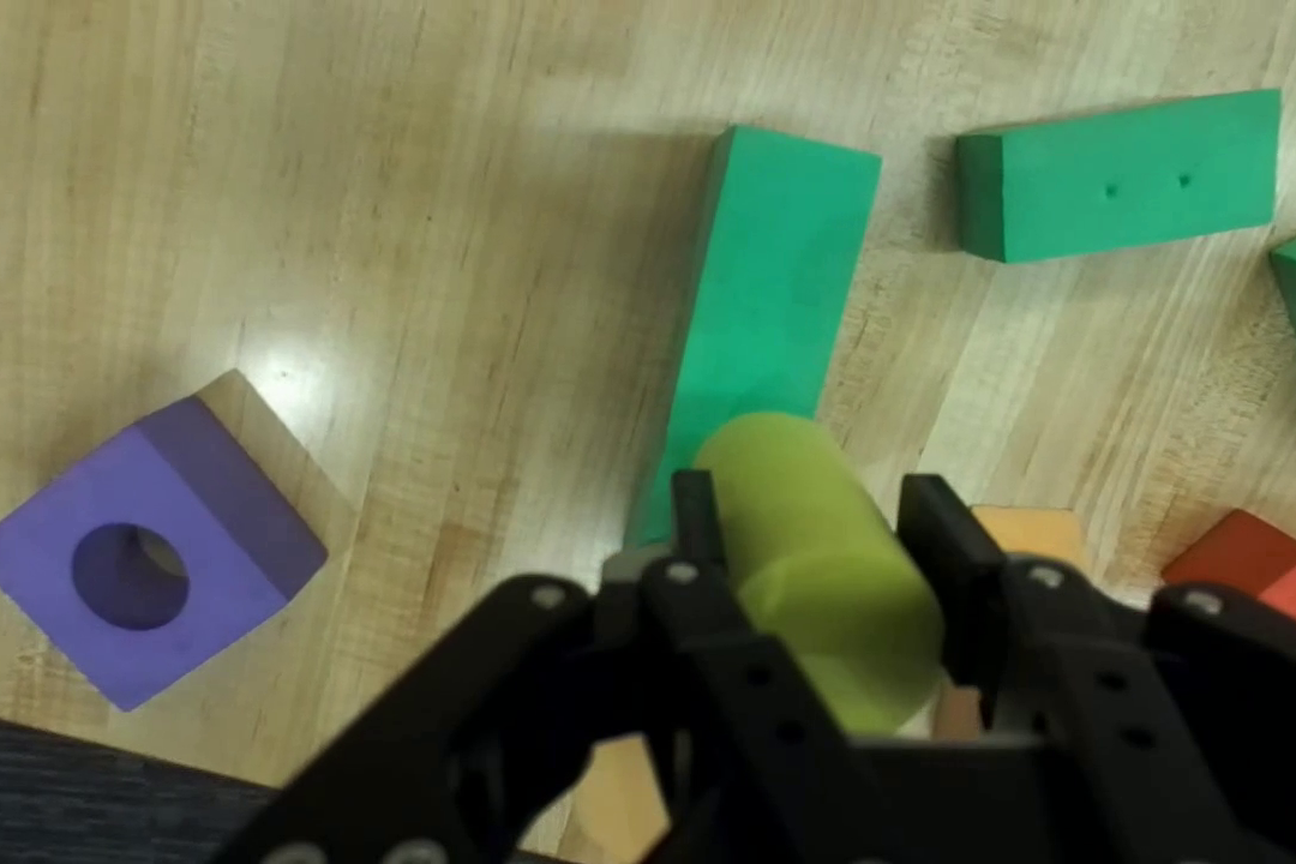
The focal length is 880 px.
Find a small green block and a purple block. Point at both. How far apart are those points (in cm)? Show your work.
Small green block: pixel (1145, 175), depth ≈ 24.6 cm
Purple block: pixel (168, 481), depth ≈ 27.7 cm
Offset in the image plane ≈ 30.2 cm
Depth offset = 27.7 − 24.6 = 3.1 cm
Straight-line distance = √(offset in the image plane² + depth offset²) = √(30.2² + 3.1²) = 30.4 cm
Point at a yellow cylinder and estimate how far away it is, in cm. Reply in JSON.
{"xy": [829, 586], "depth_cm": 14.3}
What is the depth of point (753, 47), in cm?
27.4
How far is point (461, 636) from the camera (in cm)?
10.9
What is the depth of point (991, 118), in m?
0.278
